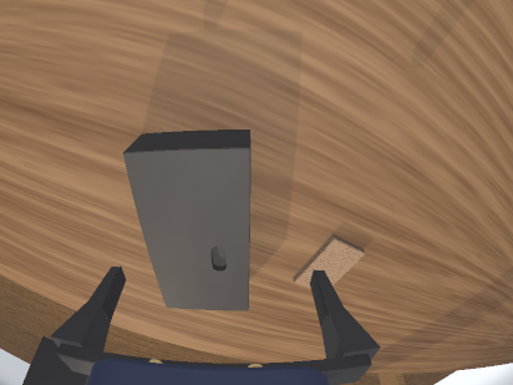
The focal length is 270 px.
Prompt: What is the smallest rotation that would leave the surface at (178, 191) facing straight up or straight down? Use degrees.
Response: About 0 degrees.

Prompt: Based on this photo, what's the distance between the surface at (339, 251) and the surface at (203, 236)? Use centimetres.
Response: About 10 centimetres.

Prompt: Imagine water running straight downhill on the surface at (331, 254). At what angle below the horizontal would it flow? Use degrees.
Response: About 1 degree.

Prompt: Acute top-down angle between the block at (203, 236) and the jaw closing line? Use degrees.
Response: About 88 degrees.

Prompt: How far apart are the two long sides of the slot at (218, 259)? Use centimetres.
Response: About 1 centimetre.

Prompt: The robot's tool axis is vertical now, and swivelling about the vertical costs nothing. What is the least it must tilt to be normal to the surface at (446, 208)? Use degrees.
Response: About 0 degrees.

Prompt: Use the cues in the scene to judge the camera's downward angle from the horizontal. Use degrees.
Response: About 60 degrees.

